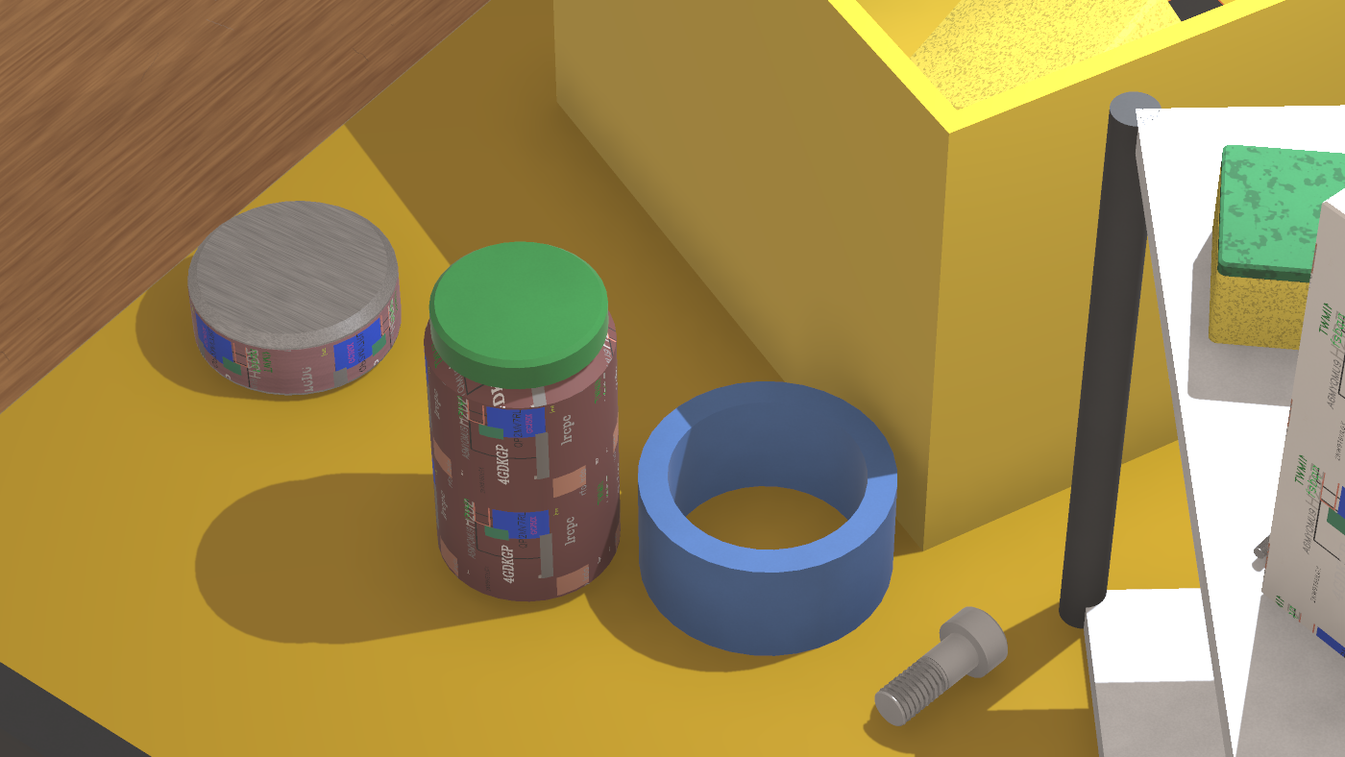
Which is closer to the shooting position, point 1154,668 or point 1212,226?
point 1212,226

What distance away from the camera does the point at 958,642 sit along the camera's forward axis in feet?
4.857

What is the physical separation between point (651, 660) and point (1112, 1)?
1.026 ft

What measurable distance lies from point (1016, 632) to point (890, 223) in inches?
6.77

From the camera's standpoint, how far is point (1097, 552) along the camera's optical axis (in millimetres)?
1480

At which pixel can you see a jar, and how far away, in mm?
[524, 421], 1442 mm

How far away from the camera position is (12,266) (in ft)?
9.264

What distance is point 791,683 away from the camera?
1.493 metres

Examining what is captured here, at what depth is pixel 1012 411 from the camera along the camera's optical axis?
1.508 meters

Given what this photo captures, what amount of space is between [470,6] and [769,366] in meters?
1.450

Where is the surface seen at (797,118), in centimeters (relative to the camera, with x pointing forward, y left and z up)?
(149.3, -4.7, 9.8)

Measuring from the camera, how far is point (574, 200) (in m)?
1.677

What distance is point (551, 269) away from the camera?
4.783 ft

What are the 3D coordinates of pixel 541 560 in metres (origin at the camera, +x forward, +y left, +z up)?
(1.498, 0.050, -0.069)

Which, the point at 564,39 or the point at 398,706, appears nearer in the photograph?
the point at 398,706

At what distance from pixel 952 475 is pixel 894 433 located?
0.027 metres

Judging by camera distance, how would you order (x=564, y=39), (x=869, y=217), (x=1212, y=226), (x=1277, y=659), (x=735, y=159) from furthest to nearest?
(x=564, y=39) → (x=735, y=159) → (x=869, y=217) → (x=1212, y=226) → (x=1277, y=659)

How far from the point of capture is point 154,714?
1.484 meters
